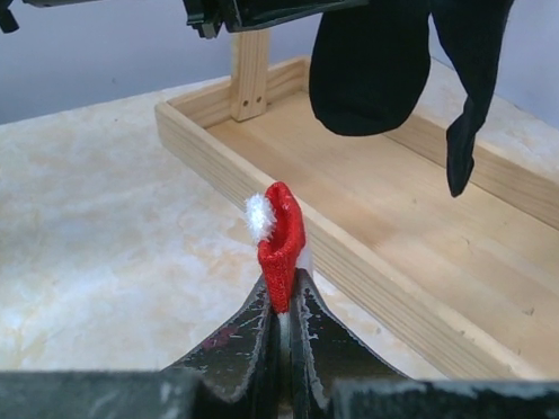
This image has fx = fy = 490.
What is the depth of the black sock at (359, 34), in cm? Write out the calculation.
True span ≈ 7.4 cm
Opposite edges: (317, 31), (428, 40)
Span in the image = √((428 - 317)² + (40 - 31)²) = 111 px
Depth = focal length · true span / span in the image = 490 · 7.4 / 111 = 32.7 cm
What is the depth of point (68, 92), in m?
0.704
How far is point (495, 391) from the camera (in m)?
0.033
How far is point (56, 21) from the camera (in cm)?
64.2
